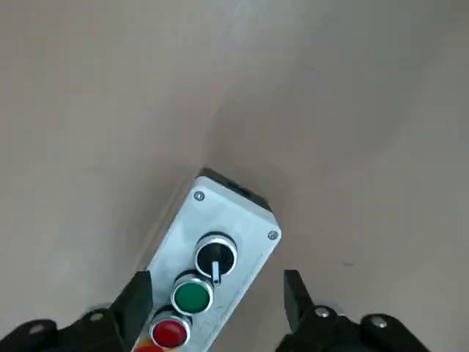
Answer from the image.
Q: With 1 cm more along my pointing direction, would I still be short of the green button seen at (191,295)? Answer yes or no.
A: Yes
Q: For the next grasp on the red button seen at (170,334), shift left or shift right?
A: left
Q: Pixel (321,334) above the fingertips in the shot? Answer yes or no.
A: No
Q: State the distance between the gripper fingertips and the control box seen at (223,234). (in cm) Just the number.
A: 4.0
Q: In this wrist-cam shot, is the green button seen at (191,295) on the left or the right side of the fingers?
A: left
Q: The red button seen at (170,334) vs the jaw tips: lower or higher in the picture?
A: Lower
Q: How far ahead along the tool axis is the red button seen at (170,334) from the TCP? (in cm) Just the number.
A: 3.3
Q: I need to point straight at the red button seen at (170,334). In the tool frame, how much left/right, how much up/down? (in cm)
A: left: 3.7, down: 5.8
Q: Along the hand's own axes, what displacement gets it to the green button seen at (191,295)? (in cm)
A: left: 2.1, down: 2.8, forward: 3.1
